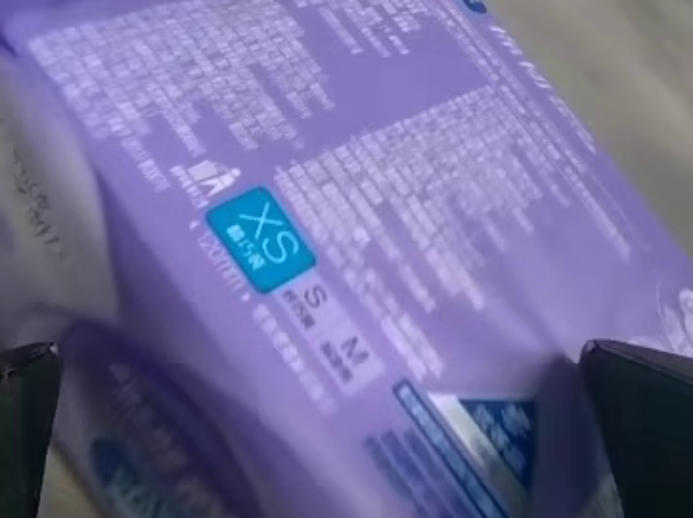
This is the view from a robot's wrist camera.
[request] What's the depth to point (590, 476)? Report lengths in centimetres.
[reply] ~9.9 centimetres
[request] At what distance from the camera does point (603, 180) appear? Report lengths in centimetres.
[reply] ~13.8 centimetres
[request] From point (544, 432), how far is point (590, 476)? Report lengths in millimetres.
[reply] ~8 millimetres
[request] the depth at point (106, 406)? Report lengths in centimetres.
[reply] ~10.3 centimetres
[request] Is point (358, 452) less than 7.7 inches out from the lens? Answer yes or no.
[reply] Yes
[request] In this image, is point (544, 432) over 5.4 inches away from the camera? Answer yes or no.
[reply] No
